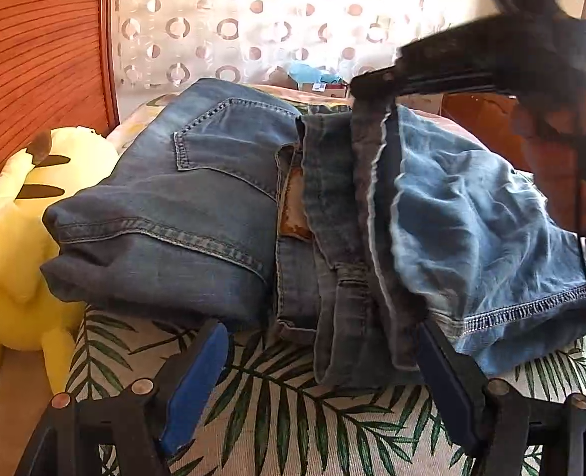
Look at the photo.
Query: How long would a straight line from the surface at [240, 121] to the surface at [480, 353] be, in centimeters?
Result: Approximately 27.9 centimeters.
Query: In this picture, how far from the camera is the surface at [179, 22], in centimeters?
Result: It's 140.3 centimeters away.
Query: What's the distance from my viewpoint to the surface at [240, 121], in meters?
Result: Its depth is about 0.285 meters.
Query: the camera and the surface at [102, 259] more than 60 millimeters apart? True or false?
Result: True
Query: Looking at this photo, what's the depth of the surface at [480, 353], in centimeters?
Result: It's 15.0 centimeters away.
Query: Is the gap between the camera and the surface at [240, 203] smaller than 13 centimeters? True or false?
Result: False
